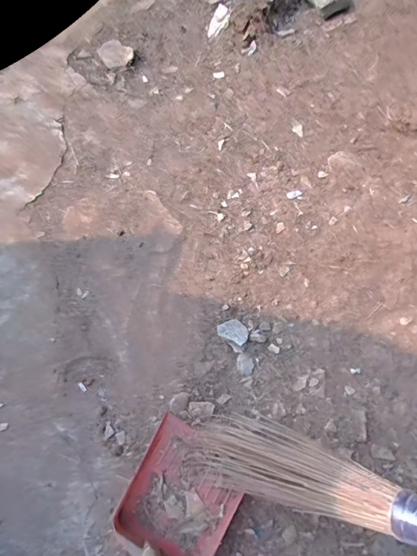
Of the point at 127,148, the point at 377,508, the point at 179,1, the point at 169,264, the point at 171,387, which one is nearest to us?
the point at 377,508

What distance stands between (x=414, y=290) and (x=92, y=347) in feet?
3.067

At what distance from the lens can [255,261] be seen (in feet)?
3.696

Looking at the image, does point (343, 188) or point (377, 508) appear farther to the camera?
point (343, 188)

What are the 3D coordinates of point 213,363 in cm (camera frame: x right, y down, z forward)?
(1.3, 24.1, 103.8)

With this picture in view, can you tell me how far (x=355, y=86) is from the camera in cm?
136.4

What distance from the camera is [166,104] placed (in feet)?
4.629

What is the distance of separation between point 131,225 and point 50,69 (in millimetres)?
845

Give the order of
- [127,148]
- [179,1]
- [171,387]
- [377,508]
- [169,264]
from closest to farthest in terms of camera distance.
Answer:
[377,508], [171,387], [169,264], [127,148], [179,1]

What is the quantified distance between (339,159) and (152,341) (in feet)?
2.748

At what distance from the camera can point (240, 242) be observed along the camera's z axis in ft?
3.784

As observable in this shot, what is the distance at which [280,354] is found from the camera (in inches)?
40.82

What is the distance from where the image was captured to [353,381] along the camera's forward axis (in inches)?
39.75

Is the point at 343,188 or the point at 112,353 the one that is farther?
the point at 343,188

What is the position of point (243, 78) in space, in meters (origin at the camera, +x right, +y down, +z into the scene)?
(0.136, -0.763, 1.418)

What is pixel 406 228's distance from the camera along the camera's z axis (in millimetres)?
1115

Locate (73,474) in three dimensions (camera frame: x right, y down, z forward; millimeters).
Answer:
(-348, 505, 952)

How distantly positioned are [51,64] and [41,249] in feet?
2.866

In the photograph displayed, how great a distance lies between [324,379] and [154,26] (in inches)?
64.71

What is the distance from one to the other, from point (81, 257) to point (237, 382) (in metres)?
0.613

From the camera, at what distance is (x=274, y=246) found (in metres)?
1.141

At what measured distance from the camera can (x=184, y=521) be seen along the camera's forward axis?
886 mm

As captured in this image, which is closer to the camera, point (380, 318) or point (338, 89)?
point (380, 318)
